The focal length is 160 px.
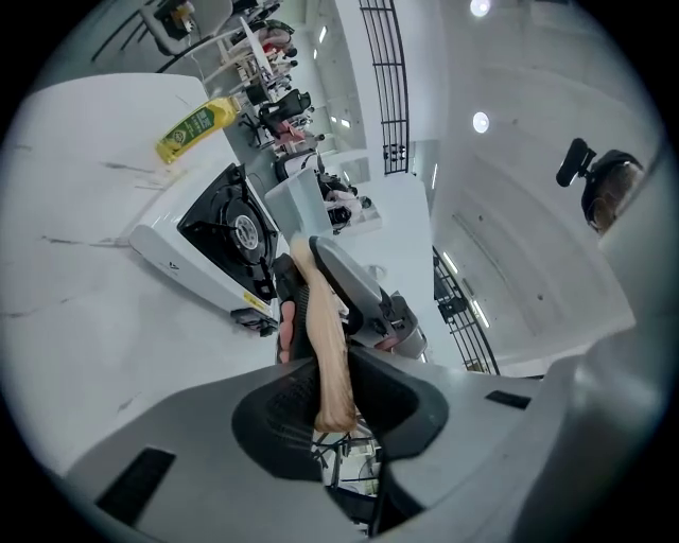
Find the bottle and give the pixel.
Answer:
(195, 123)

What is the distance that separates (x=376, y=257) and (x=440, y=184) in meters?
4.416

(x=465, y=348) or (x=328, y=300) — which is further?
(x=465, y=348)

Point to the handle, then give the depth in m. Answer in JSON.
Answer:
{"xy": [327, 349], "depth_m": 0.083}

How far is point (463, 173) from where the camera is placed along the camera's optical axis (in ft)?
12.443

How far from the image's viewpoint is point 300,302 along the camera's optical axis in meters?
0.124

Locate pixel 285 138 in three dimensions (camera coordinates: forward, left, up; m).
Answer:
(2.346, 0.971, 2.392)

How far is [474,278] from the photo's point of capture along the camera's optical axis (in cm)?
462.9

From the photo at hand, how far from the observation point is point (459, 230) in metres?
4.902

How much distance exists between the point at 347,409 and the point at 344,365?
26 millimetres

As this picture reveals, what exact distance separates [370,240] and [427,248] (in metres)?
1.069

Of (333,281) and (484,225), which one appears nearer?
(333,281)

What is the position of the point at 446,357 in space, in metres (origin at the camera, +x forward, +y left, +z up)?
(2.908, -2.372, -1.969)

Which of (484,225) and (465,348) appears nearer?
(465,348)

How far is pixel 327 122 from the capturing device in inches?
146.05

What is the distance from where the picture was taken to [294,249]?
136 mm

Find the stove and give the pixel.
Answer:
(171, 249)

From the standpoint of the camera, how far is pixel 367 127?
3174mm

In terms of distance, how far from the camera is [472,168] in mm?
3419

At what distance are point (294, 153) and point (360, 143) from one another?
184.4 cm
